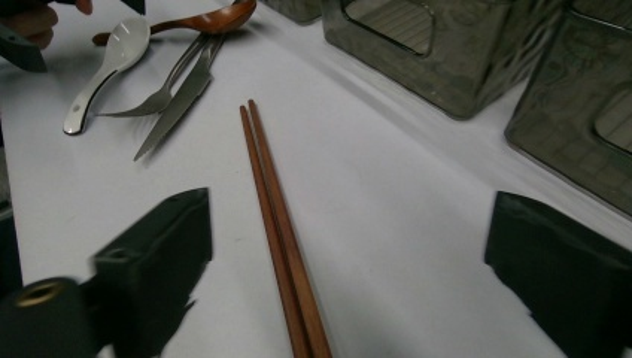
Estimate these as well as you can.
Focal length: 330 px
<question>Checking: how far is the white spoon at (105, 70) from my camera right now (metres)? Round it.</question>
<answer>0.28 metres</answer>
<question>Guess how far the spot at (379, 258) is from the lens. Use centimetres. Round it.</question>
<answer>16 centimetres</answer>
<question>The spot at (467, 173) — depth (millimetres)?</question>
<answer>182 millimetres</answer>
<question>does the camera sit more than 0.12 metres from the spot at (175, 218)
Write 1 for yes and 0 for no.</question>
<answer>0</answer>
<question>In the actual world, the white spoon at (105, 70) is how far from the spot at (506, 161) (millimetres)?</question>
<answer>316 millimetres</answer>
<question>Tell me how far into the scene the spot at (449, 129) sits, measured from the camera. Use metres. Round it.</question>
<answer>0.20 metres</answer>
